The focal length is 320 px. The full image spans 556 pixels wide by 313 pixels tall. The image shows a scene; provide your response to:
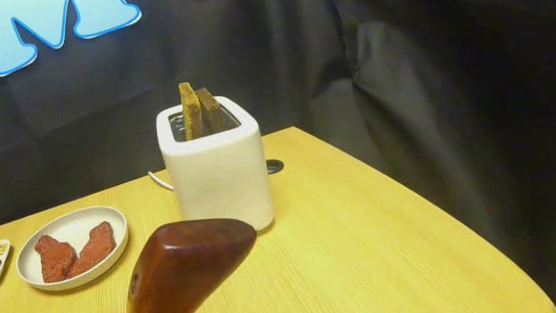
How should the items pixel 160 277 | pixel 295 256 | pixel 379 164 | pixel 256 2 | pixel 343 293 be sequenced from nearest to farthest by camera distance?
pixel 160 277 → pixel 343 293 → pixel 295 256 → pixel 256 2 → pixel 379 164

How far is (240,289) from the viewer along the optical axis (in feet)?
1.029

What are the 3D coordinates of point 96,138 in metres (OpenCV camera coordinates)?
(-0.408, -0.056, 0.620)

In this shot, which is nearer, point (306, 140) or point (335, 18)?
point (306, 140)

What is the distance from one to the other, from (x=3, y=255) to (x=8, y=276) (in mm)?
73

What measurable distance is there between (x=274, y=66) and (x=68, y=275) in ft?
2.375

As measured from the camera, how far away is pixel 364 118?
33.08 inches

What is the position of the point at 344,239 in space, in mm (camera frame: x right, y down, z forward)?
(91, 112, 374)

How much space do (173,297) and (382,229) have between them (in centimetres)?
35.8

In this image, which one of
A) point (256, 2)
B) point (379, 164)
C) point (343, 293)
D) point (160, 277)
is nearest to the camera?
point (160, 277)

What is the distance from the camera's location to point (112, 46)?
583 millimetres

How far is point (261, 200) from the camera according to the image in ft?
1.269

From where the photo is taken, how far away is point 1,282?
1.023ft

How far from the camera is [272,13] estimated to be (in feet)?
2.478

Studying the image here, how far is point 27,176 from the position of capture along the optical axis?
1.800 feet

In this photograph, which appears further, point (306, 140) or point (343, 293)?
point (306, 140)

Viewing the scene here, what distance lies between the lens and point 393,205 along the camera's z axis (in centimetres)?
42.4

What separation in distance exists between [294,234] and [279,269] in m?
0.067

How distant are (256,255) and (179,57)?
542 mm

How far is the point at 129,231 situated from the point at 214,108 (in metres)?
0.274

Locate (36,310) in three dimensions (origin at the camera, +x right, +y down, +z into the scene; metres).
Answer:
(-0.300, 0.236, 0.266)

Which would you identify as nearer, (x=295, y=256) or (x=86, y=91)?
(x=295, y=256)

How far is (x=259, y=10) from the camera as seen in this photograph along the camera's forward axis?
0.742 metres
